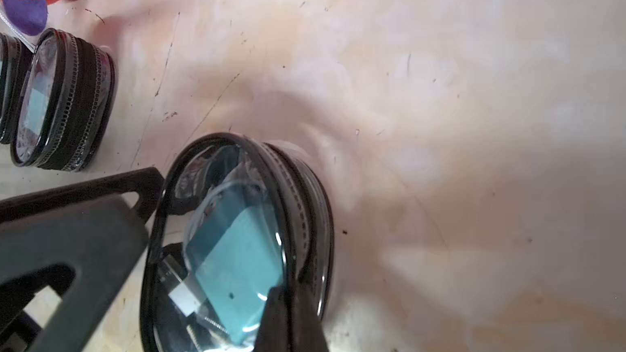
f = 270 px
So how far away from us is the teal adapter at column 237, row 265 in this picture?
Answer:
Approx. 109 millimeters.
sideways move needed to align with the teal adapter at column 237, row 265?
Answer:
Left: 20 millimeters.
